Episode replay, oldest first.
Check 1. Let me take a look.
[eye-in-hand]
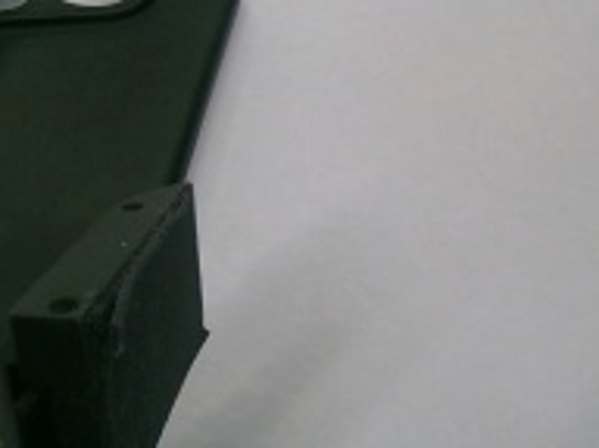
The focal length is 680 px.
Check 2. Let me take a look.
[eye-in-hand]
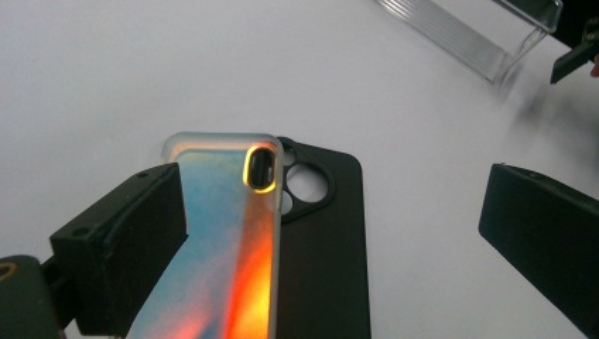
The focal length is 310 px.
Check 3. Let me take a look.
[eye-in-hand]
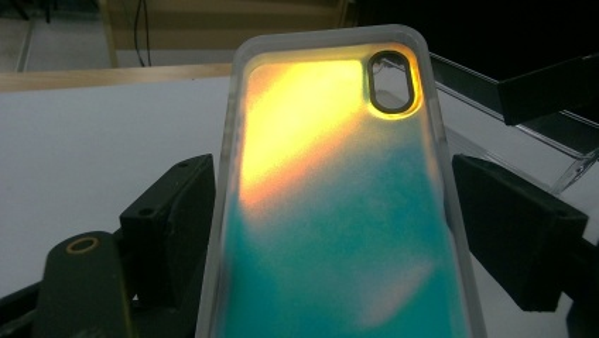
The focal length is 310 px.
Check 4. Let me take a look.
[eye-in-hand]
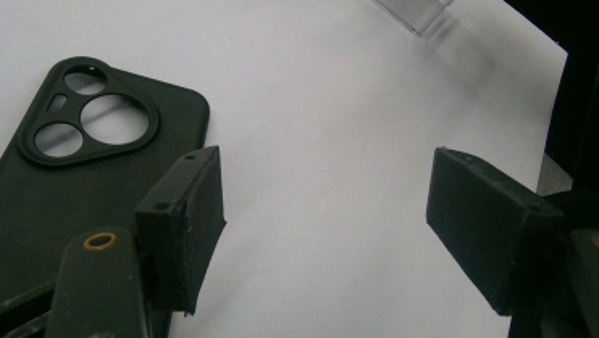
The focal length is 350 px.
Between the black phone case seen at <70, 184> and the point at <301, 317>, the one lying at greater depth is the point at <301, 317>.
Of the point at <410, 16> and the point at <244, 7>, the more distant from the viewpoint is the point at <410, 16>.
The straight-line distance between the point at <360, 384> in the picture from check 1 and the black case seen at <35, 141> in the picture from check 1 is 9.4 centimetres.
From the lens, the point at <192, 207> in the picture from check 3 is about 7.9 centimetres away.
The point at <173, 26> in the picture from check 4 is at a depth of 22.1 centimetres.
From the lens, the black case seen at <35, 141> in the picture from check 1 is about 16.0 centimetres away.
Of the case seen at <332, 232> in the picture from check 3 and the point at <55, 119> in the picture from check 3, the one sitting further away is the point at <55, 119> in the picture from check 3.
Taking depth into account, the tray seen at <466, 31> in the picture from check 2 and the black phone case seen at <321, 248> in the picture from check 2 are 37.6 centimetres apart.
